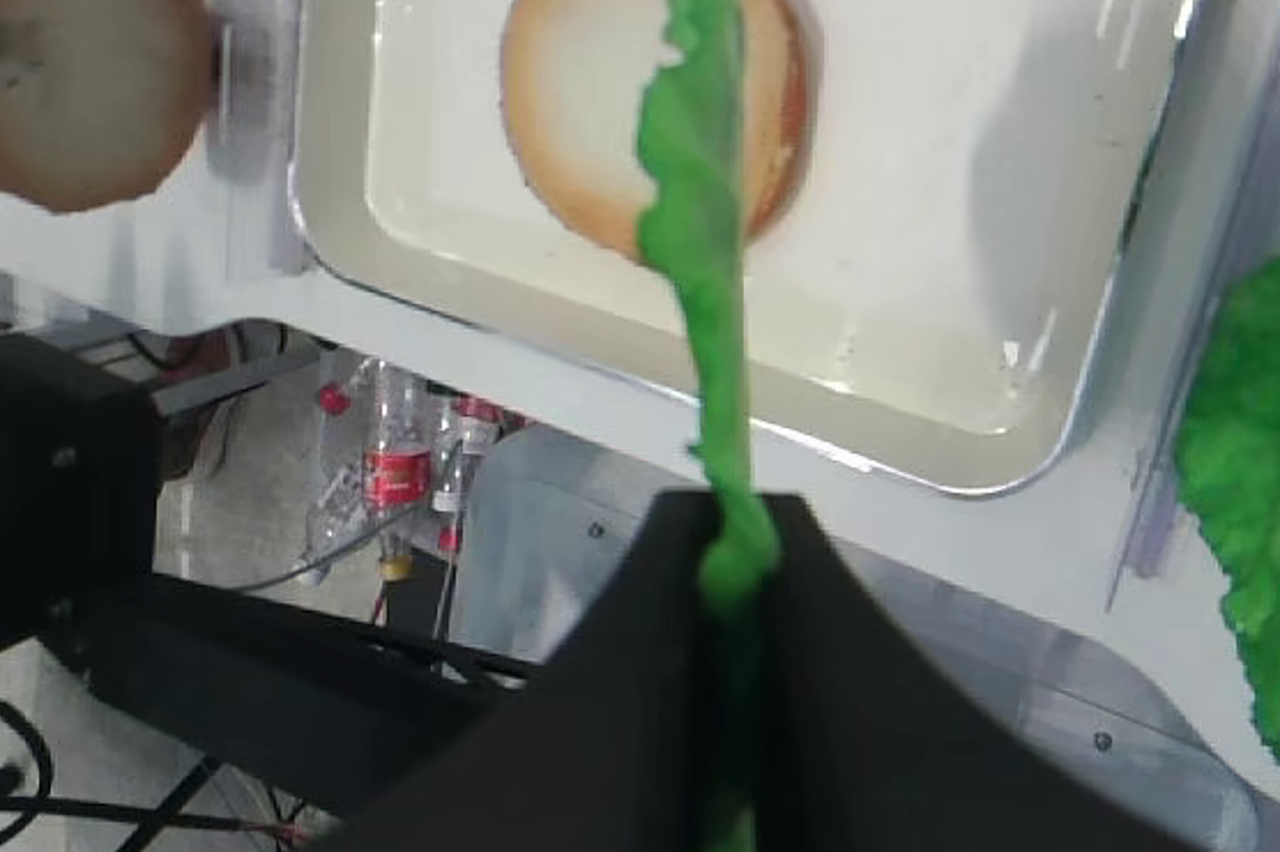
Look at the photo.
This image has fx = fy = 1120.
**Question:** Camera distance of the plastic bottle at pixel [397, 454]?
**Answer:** 1.152 m

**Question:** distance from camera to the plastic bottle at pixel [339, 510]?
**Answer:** 1.221 m

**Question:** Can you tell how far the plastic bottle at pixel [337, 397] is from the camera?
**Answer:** 1.243 m

